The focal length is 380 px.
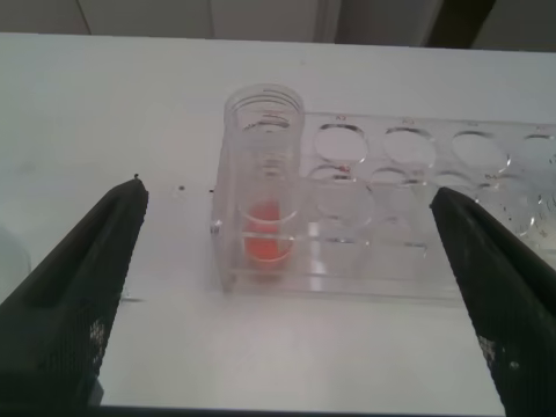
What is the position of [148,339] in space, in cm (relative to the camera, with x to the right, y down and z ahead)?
(-7.2, 7.3, 20.4)

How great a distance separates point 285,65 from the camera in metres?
0.33

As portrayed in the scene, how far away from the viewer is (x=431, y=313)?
0.22m

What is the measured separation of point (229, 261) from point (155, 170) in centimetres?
10.0

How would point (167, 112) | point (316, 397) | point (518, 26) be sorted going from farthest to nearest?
point (518, 26), point (167, 112), point (316, 397)

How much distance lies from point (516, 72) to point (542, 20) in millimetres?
1144

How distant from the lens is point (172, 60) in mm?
329

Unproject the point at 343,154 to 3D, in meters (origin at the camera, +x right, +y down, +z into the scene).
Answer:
(0.035, -0.029, 0.205)

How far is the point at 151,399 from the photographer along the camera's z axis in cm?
18.9

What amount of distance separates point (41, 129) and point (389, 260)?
272 mm

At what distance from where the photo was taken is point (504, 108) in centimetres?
32.3

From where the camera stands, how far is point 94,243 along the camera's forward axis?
90mm

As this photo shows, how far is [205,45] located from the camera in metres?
0.34

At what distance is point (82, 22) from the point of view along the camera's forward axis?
110.8 cm

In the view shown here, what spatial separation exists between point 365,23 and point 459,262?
1.04 meters

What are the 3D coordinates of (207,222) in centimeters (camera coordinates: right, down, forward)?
(-4.6, 1.0, 24.5)

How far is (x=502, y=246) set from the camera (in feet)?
0.32

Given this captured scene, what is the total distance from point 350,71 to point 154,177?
0.19m

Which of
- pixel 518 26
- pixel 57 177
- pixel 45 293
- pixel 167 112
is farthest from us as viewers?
pixel 518 26

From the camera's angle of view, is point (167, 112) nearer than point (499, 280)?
No

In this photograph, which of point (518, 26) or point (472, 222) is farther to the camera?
point (518, 26)

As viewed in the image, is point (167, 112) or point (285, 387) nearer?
point (285, 387)

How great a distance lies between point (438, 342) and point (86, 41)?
372mm
